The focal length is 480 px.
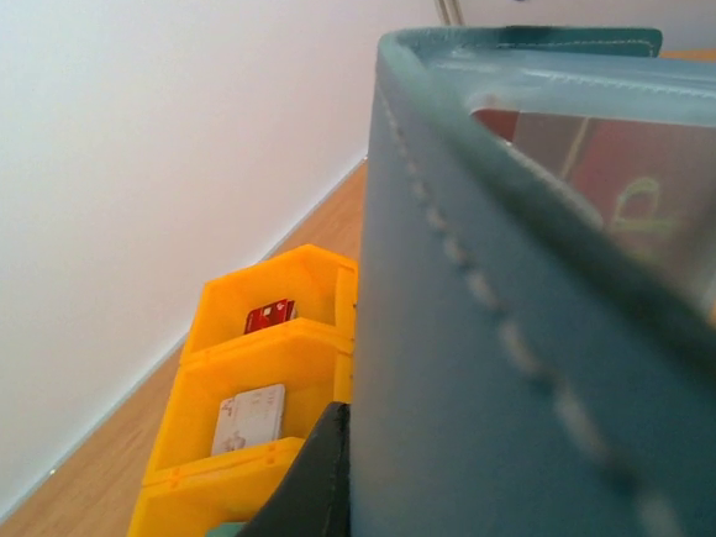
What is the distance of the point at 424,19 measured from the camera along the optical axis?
2.727ft

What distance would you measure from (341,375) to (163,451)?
0.532 ft

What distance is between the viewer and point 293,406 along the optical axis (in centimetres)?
47.9

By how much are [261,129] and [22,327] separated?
38.1cm

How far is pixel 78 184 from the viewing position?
1.784ft

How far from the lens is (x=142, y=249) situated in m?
0.611

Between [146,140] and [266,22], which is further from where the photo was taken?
[266,22]

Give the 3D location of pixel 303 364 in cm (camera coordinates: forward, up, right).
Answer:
(46.8, -9.3, -5.3)

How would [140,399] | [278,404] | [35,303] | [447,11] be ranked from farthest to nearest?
[447,11] → [140,399] → [35,303] → [278,404]

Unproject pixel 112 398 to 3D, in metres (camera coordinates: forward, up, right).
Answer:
(0.631, -0.168, -0.318)

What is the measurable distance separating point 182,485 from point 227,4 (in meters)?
0.555

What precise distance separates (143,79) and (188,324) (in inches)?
12.67

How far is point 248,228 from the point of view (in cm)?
70.6

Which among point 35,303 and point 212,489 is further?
point 35,303

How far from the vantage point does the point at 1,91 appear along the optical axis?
478 millimetres

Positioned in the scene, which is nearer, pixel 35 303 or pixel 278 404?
pixel 278 404

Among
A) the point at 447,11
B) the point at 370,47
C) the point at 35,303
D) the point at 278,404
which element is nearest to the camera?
the point at 278,404

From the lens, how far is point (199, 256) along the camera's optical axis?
2.183 feet

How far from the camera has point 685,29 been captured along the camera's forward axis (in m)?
0.626

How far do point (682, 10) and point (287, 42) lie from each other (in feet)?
1.739

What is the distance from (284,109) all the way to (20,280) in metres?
0.397

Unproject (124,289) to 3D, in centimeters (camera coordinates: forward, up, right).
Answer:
(60.8, -2.6, -29.3)

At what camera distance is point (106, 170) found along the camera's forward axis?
56.0 cm
